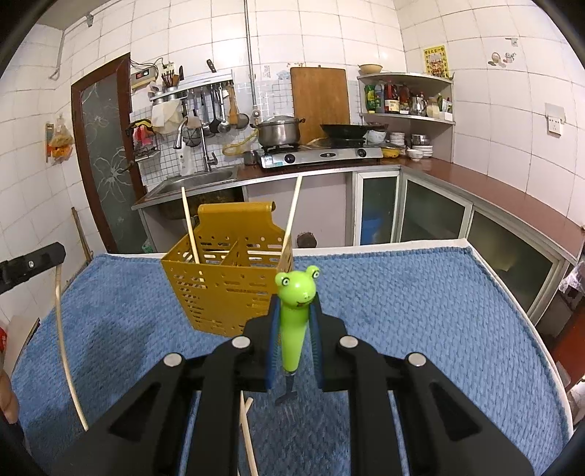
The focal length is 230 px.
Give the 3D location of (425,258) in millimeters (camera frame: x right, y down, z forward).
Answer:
(272, 37, 403)

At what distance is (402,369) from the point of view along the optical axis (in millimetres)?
65

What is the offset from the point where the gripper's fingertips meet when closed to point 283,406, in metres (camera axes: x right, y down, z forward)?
(-0.012, 0.145, 0.069)

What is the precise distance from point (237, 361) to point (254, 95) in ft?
5.313

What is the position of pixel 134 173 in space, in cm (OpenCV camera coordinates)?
(-121.7, -51.3, 135.2)

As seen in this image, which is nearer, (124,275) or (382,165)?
(124,275)

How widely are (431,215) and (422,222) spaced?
10.1 centimetres

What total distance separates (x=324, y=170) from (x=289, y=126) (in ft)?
1.082

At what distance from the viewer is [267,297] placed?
0.233 m

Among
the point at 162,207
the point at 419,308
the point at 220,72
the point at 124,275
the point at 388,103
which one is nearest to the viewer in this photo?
the point at 419,308

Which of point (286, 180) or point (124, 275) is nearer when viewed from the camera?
point (124, 275)

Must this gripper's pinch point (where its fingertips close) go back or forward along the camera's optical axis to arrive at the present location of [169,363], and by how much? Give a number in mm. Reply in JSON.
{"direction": "back", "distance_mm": 67}

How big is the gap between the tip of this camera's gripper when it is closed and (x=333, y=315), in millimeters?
207

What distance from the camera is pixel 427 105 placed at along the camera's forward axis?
1148 mm

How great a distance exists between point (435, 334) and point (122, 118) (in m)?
2.003

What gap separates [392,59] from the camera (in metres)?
1.315

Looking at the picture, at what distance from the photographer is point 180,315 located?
0.324 meters

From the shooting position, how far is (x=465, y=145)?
111.3 cm

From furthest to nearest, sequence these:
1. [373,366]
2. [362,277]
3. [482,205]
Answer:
[482,205]
[362,277]
[373,366]

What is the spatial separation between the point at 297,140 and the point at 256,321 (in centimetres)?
124.9

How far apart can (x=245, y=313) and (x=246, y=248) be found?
3.45 inches

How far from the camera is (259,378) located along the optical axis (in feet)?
0.215

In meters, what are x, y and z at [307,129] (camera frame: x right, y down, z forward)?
(0.102, -0.798, 1.475)

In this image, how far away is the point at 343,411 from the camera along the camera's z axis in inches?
7.32

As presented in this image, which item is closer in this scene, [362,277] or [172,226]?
[362,277]

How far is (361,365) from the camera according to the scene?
65 millimetres

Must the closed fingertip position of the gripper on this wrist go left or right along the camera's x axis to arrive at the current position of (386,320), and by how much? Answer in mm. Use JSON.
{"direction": "right", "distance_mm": 134}
